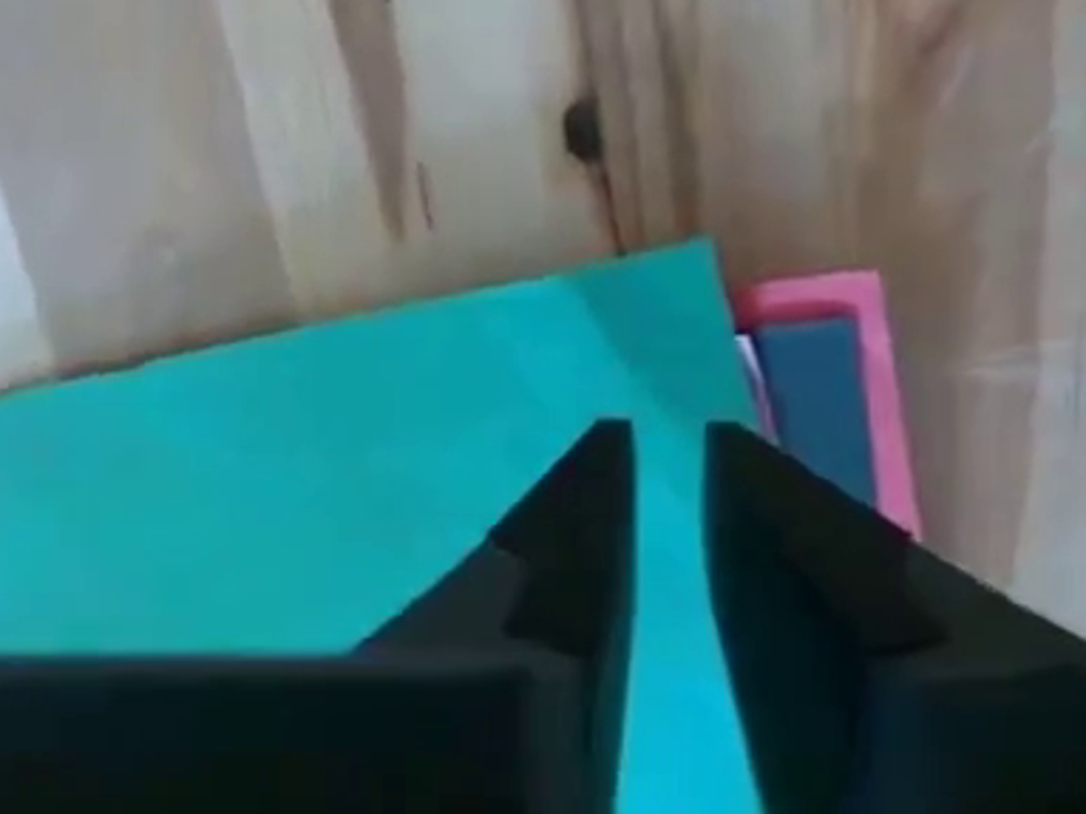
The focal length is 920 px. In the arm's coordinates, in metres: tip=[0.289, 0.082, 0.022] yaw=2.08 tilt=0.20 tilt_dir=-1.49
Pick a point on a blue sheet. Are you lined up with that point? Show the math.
Blue sheet: pixel (818, 401)
Spot straight below the gripper: (701, 386)
Error right in the image: about 0.017 m
Error up in the image: about -0.002 m
Image right, in the arm's axes = (cos(yaw), sin(yaw)) = (cos(2.08), sin(2.08)) = (-0.487, 0.873)
Image up, in the arm's axes = (-sin(yaw), cos(yaw)) = (-0.873, -0.487)
Move = error right * image right + error up * image up = 0.017 * (-0.487, 0.873) + (-0.002) * (-0.873, -0.487) = (-0.007, 0.016) m
Goal = tip + move = (0.289, 0.082) + (-0.007, 0.016) = (0.282, 0.098) m
Distance to move = sqrt((-0.007)^2 + 0.016^2) = 0.017 m
Lined up (within 0.02 m)? 0.017 < 0.02, so yes
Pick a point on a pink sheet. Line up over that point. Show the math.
Pink sheet: pixel (883, 389)
Spot straight below the gripper: (701, 386)
Error right in the image: about 0.026 m
Error up in the image: about 0.000 m
Image right, in the arm's axes = (cos(yaw), sin(yaw)) = (cos(2.08), sin(2.08)) = (-0.487, 0.873)
Image up, in the arm's axes = (-sin(yaw), cos(yaw)) = (-0.873, -0.487)
Move = error right * image right + error up * image up = 0.026 * (-0.487, 0.873) + 0.000 * (-0.873, -0.487) = (-0.013, 0.023) m
Goal = tip + move = (0.289, 0.082) + (-0.013, 0.023) = (0.276, 0.105) m
Distance to move = sqrt((-0.013)^2 + 0.023^2) = 0.026 m
Lined up before the move (within 0.02 m)? 0.026 >= 0.02, so no
